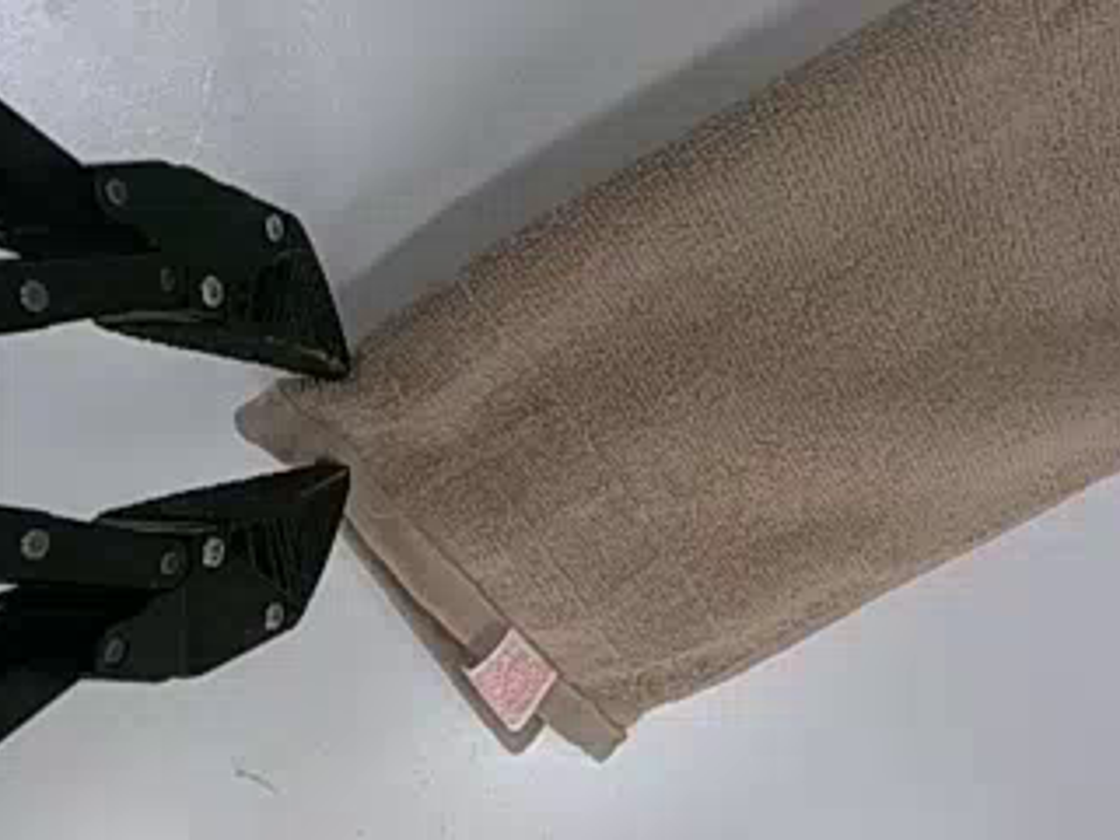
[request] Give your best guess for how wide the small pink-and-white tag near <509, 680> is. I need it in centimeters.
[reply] 2.3
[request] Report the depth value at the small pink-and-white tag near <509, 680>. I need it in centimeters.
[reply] 25.1
